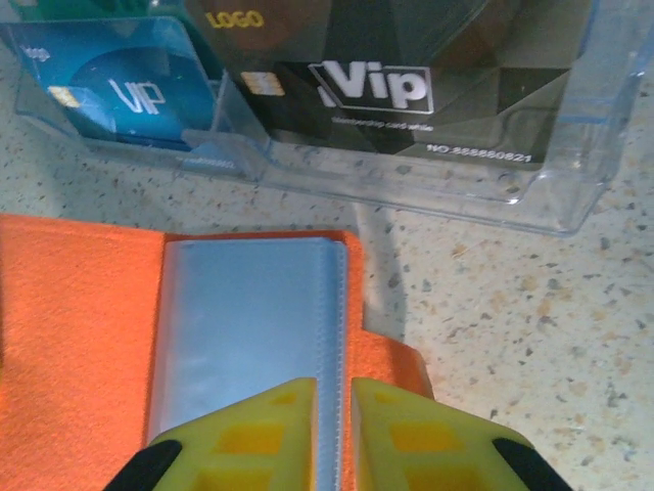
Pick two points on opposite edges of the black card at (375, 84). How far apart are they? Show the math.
Actual size ≈ 8.4 cm
Opposite edges: (236, 84), (566, 84)
Apparent size = 566 − 236 = 330 px
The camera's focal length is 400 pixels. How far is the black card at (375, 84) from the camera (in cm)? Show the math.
Depth = focal length × actual size ÷ apparent size = 400 × 8.4 ÷ 330 = 10.2 cm
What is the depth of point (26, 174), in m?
0.196
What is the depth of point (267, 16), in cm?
9.0
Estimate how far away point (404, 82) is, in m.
0.093
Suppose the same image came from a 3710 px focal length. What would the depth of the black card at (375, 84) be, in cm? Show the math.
Depth = focal length × actual size ÷ apparent size = 3710 × 8.4 ÷ 330 = 94.4 cm
